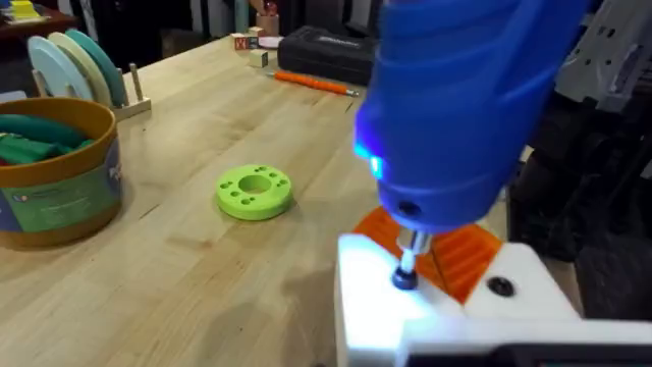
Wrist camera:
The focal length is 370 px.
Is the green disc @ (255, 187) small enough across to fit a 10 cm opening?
yep

